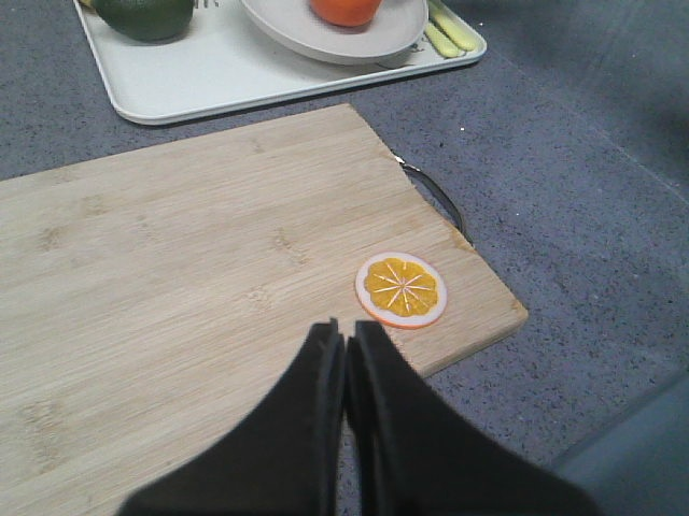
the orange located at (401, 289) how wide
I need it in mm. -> 57 millimeters.
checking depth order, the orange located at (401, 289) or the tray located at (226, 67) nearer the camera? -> The orange.
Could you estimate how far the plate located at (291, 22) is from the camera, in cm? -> 52.8 centimeters.
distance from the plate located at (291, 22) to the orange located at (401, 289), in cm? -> 32.9 centimeters.
